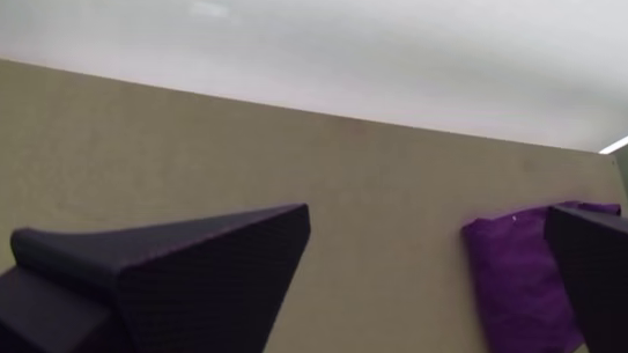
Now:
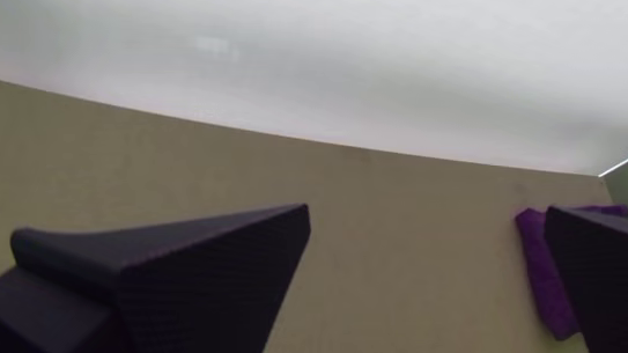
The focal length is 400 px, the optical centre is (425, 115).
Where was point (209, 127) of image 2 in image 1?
[188, 98]
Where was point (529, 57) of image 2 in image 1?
[542, 24]
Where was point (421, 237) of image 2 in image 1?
[419, 219]
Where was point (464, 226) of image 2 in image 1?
[466, 206]
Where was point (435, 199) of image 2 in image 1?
[435, 177]
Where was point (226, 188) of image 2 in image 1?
[204, 165]
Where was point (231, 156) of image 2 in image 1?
[211, 130]
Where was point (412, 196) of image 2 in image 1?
[410, 173]
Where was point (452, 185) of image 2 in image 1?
[454, 161]
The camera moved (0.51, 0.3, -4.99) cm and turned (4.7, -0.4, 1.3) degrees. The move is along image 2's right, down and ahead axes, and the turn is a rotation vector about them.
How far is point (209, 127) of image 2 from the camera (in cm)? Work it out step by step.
Match in image 1: (188, 98)
Lens distortion: too large to triangulate
Depth by eye ≈ 42.5 cm
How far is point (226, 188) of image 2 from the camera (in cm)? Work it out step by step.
Match in image 1: (204, 165)
Lens distortion: too large to triangulate
Depth by eye ≈ 40.2 cm
